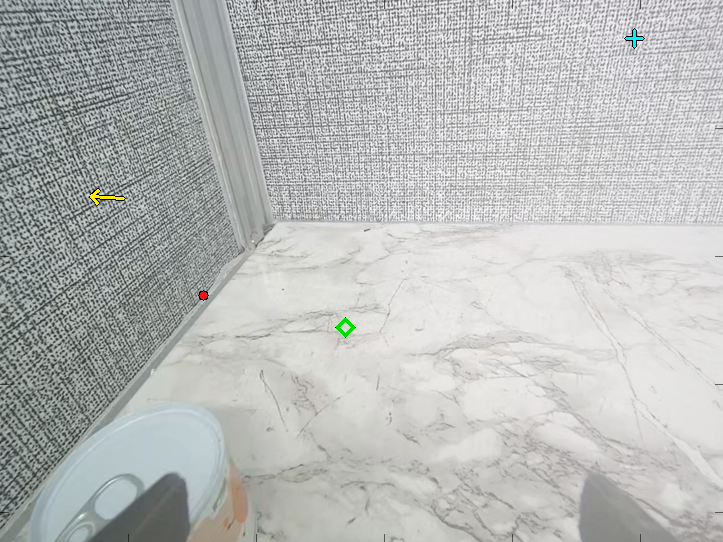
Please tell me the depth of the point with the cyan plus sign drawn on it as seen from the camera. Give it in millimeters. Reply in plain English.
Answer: Estimated at 383mm.
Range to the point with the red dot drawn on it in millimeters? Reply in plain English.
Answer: Depth: 471mm.
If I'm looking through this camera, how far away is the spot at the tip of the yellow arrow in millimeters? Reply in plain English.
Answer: I'd estimate 333mm.
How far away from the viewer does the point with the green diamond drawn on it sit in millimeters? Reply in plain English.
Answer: That's 336mm.
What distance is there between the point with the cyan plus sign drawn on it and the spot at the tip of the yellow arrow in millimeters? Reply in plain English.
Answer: Close to 518mm.
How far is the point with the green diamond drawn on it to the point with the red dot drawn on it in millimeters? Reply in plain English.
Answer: Just about 218mm.
